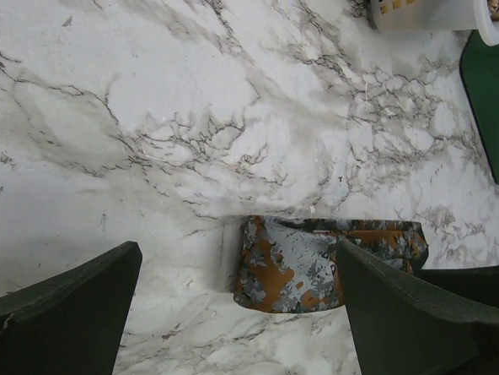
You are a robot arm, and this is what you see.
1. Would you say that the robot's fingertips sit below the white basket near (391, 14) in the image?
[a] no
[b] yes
[b] yes
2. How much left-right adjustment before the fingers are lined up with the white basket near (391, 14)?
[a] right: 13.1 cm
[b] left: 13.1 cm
[a] right: 13.1 cm
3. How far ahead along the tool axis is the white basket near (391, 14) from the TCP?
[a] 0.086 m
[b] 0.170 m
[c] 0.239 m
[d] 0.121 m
[c] 0.239 m
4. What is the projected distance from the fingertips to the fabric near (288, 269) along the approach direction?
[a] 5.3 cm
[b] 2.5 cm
[b] 2.5 cm
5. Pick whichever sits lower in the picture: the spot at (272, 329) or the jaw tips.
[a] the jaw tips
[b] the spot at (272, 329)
[b] the spot at (272, 329)
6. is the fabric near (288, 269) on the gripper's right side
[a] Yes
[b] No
[a] Yes
